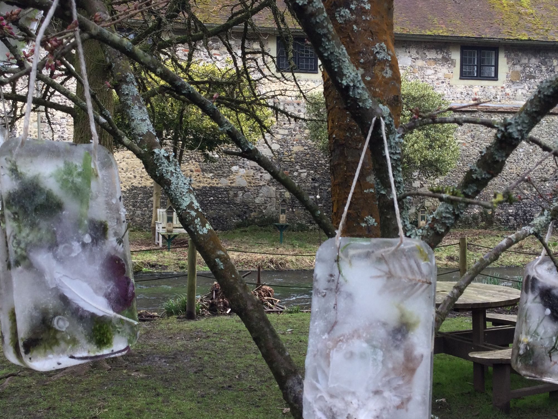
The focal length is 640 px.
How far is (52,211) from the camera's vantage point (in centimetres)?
136

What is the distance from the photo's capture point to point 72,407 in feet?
15.3

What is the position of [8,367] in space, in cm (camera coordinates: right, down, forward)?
(-245, 142, 576)

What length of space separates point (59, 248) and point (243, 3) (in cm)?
395

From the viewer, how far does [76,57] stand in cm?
437

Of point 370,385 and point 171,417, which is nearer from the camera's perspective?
point 370,385

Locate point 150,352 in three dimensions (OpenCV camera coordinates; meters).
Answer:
(-1.26, 1.40, 6.26)

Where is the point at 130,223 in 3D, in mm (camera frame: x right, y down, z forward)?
(-4297, 404, 18487)

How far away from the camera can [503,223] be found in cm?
1854

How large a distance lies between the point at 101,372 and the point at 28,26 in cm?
395

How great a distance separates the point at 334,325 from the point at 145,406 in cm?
377

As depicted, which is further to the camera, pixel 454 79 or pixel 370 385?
pixel 454 79

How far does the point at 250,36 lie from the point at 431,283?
55.9ft

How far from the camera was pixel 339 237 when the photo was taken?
4.21 ft

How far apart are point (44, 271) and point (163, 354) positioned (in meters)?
5.06

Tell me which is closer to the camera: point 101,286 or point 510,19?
point 101,286

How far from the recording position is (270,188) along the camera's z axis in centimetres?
1844

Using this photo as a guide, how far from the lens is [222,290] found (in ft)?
6.49

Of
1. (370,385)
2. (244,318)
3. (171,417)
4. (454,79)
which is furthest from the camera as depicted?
(454,79)

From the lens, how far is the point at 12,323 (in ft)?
4.38

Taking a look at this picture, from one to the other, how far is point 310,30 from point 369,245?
57 centimetres

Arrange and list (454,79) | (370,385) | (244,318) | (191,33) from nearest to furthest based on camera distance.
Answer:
(370,385) < (244,318) < (191,33) < (454,79)

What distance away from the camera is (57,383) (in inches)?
205
